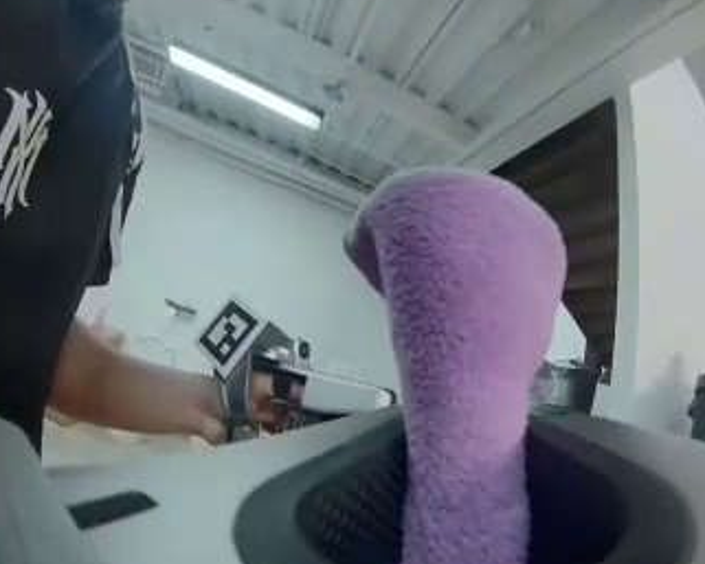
What's the depth of the surface at (594, 113) in this frame? Tell me briefly. 1.27 meters, roughly.
Is the surface at (277, 244) in excess of 2 meters from the lens? (Y/N) Y
Find the distance between the surface at (192, 93) and the camera. Tell me briefly. 2.81 meters.
Estimate the real-world distance between the surface at (594, 113) and the surface at (651, 268). Tell me briefly. They're about 1.00 meters apart.
Work out how far the surface at (659, 60) is from the camera's viewpoint. Tell me briefly. 0.76 meters from the camera.
Can you tell how far the surface at (532, 301) is from the camera? Tell me briefly. I'd say 0.08 meters.
Find the depth of the surface at (269, 121). Tell me briefly. About 2.85 meters.
Depth to the surface at (651, 268), please. Tell me briefly. 0.82 meters, roughly.
